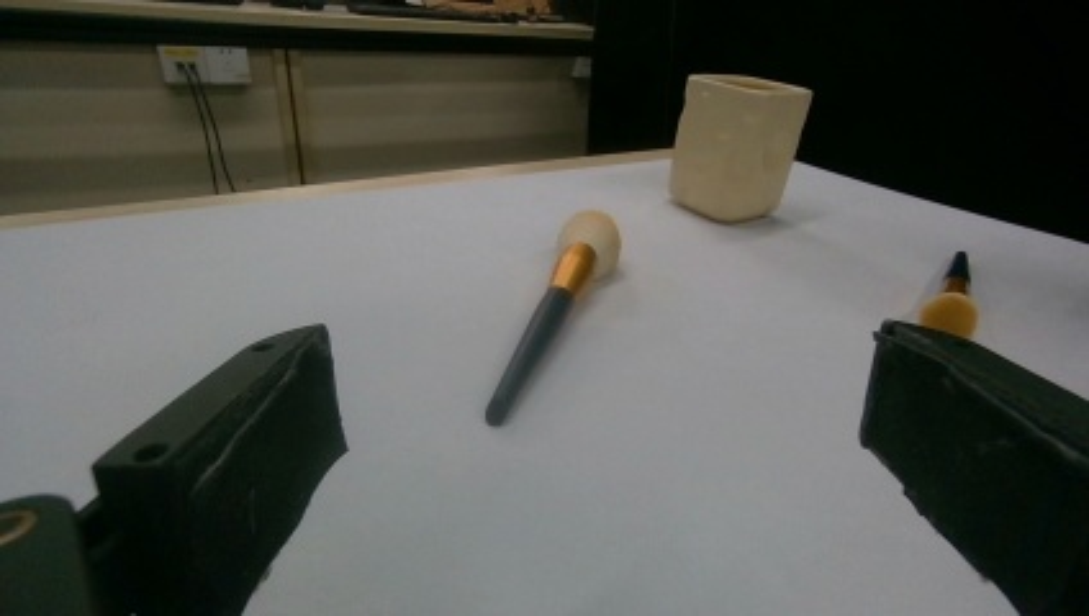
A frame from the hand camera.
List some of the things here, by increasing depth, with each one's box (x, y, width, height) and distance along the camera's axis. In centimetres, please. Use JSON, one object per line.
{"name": "makeup brush", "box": [919, 252, 60, 87], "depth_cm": 32.2}
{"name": "makeup brush", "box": [485, 210, 137, 216], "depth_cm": 33.8}
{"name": "beige ceramic cup", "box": [670, 74, 142, 149], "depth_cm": 43.4}
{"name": "white power outlet", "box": [157, 46, 95, 39], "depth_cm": 122.0}

